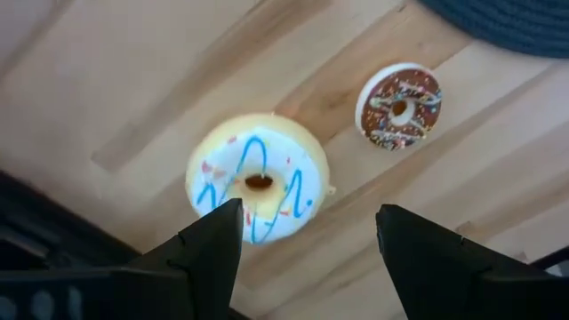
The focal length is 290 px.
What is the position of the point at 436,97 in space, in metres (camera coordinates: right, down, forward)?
(0.080, -0.035, 0.153)

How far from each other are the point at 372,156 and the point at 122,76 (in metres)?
0.15

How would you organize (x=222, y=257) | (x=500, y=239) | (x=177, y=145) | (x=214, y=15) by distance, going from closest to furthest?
(x=222, y=257)
(x=214, y=15)
(x=177, y=145)
(x=500, y=239)

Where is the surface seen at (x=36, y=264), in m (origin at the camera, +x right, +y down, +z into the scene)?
(-0.161, 0.065, 0.183)

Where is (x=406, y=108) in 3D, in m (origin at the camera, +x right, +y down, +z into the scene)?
(0.068, -0.031, 0.163)

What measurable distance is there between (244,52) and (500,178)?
0.20m

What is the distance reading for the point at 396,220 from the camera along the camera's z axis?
9.1 cm

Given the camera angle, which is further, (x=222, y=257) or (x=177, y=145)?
(x=177, y=145)

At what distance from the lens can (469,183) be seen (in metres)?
0.21

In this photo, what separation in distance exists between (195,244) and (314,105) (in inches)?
4.69

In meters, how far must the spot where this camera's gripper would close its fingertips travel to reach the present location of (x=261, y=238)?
0.07

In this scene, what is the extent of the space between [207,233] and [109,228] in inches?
6.58

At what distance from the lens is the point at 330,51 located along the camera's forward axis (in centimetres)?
15.3

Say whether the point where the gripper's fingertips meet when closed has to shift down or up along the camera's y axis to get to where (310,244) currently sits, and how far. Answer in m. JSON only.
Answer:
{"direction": "down", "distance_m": 0.045}

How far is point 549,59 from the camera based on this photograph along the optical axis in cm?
16.5

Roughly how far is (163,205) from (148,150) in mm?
43

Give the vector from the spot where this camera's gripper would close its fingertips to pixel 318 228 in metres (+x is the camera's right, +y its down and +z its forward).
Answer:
(0.014, 0.030, 0.109)

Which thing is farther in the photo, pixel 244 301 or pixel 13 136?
pixel 244 301

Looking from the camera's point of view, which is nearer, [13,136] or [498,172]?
[13,136]

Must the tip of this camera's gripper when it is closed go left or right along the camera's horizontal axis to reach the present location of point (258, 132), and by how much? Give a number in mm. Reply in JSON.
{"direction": "left", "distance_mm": 25}

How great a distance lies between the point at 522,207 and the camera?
22.2cm

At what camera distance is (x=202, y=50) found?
147 millimetres

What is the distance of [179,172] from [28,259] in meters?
0.11

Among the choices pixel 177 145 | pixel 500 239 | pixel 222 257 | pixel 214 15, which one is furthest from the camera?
pixel 500 239

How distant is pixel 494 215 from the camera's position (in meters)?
0.22

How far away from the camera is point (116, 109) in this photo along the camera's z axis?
0.16 metres

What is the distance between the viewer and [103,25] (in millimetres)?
137
